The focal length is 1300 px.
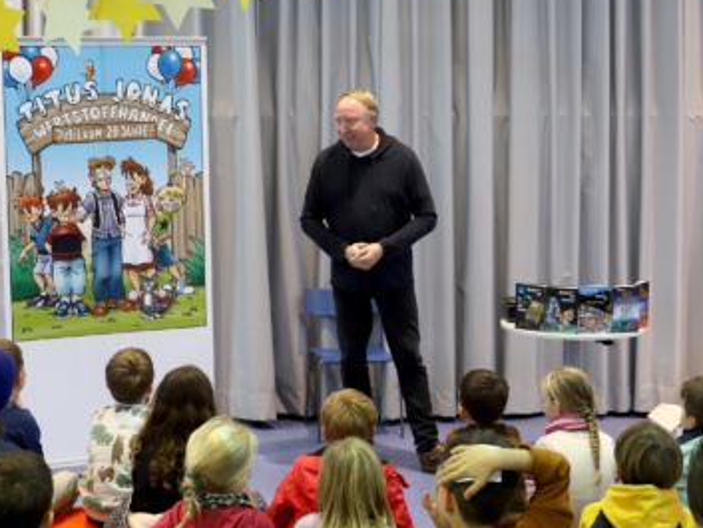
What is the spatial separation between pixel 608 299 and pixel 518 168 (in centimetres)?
165

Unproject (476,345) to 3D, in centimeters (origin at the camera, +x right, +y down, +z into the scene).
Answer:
(67, 44, 692)

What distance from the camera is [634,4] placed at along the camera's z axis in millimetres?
6947

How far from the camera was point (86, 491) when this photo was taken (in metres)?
3.98

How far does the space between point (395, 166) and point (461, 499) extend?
11.2 feet

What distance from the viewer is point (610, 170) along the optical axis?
22.9 ft

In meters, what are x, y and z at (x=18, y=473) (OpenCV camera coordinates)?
(-0.66, 0.42, 2.57)

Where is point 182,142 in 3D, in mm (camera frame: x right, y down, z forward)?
(-736, -528, 5649)

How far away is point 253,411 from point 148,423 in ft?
10.1

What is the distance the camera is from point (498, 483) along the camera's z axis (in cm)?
232

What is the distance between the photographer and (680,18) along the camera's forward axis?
22.4ft

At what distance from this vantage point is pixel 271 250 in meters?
6.96

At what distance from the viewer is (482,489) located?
7.53 ft

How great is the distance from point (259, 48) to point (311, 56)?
0.92 ft

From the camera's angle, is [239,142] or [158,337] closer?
[158,337]

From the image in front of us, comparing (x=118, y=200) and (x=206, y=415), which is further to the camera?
(x=118, y=200)

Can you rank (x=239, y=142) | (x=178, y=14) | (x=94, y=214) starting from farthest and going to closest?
(x=239, y=142) > (x=94, y=214) > (x=178, y=14)

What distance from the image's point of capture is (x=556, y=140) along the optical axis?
22.7ft

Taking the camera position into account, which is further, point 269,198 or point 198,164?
point 269,198

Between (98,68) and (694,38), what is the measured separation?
324cm

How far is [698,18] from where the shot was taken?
690cm

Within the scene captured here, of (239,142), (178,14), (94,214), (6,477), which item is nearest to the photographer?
(6,477)

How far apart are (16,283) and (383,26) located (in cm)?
240
